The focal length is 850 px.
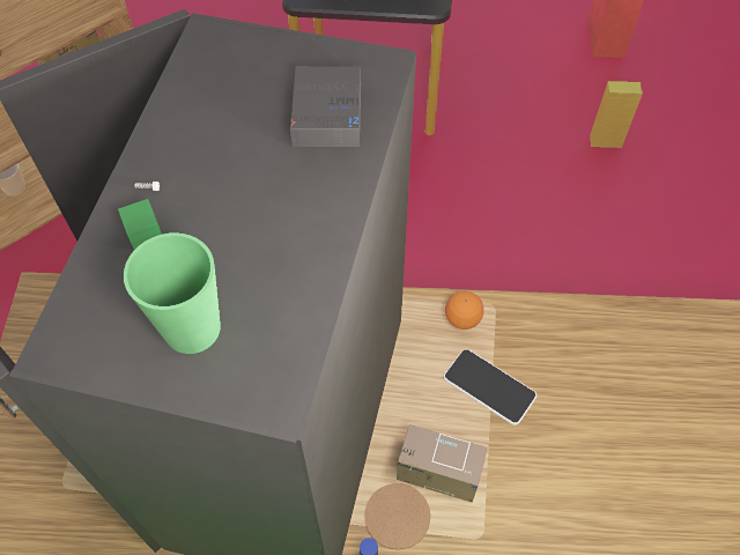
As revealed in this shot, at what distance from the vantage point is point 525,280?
228.5 cm

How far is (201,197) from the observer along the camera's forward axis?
2.750 feet

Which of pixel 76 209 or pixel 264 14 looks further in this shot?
pixel 264 14

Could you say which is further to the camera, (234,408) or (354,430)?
(354,430)

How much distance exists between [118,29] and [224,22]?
4.551ft

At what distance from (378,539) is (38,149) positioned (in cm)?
73.6

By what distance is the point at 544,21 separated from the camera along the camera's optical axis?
2798 millimetres

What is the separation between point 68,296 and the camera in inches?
30.72

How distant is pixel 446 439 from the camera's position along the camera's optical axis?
1275 millimetres

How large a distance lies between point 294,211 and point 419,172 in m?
1.68

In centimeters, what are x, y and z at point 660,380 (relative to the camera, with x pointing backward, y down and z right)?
(-141.7, 17.3, 48.7)

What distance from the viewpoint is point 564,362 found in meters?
1.44

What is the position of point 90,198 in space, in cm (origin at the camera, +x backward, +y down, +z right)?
(-111.4, -10.4, -36.7)

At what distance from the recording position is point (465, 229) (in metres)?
2.37

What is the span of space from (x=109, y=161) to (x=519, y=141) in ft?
5.48

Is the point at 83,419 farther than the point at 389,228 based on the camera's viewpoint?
No

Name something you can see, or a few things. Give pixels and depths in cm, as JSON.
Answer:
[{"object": "box", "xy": [326, 106], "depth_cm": 86.1}, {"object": "coaster", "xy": [398, 516], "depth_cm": 129.9}, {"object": "block", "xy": [139, 222], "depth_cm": 78.7}, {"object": "cup", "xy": [174, 282], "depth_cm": 74.0}]

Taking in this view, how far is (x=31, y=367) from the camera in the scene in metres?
0.74
